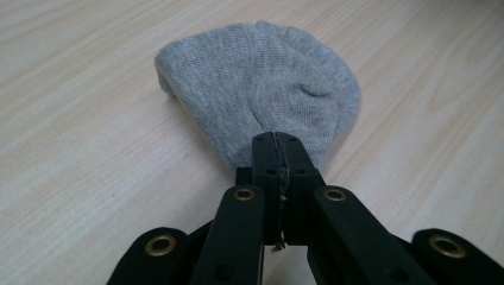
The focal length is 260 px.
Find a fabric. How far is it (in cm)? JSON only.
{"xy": [262, 89], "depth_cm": 10.2}
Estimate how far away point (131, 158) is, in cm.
11.5
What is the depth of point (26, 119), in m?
0.120
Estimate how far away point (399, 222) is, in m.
0.111
